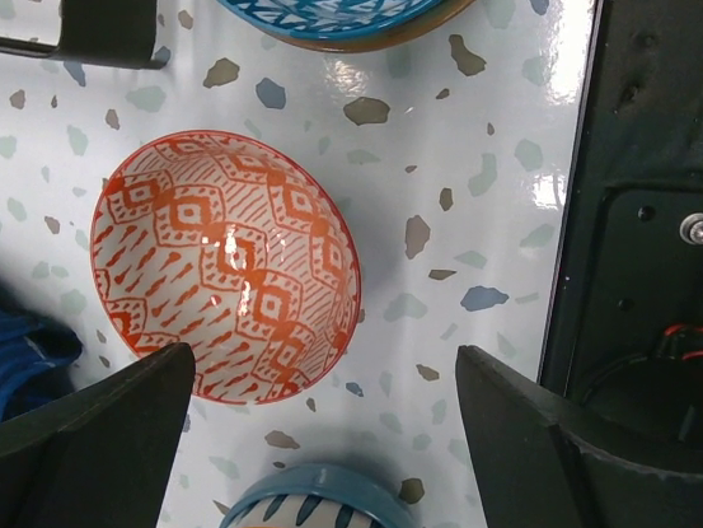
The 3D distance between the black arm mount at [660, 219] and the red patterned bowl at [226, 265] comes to 0.197 meters.
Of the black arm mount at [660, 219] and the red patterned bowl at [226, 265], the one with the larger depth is the red patterned bowl.
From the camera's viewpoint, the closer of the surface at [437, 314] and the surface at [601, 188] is the surface at [601, 188].
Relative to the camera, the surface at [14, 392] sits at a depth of 0.246 meters.
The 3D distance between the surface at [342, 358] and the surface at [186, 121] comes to 0.143 meters.
